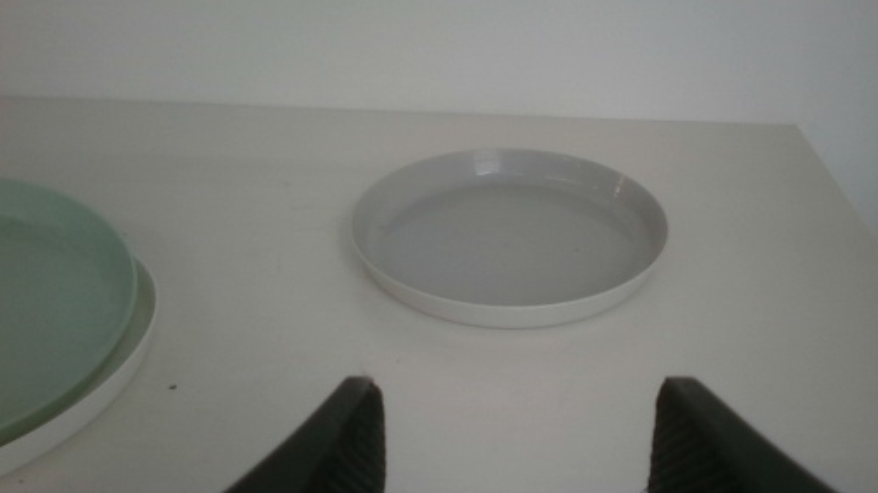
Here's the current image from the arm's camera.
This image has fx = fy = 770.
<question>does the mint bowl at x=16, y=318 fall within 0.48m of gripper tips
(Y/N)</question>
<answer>Y.</answer>
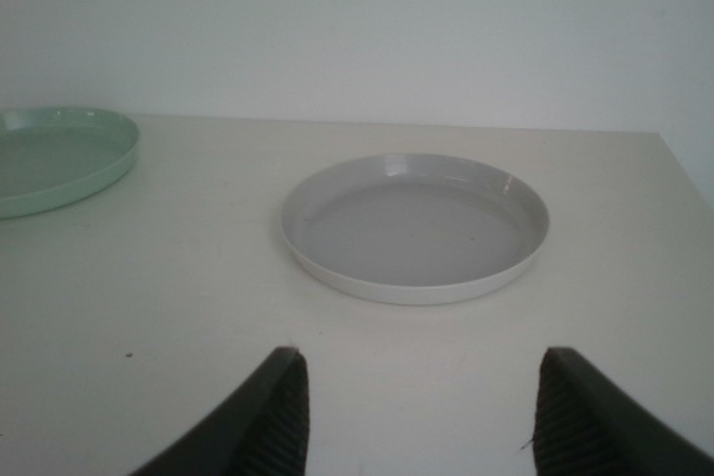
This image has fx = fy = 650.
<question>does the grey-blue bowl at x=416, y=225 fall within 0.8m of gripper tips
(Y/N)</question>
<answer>Y.</answer>
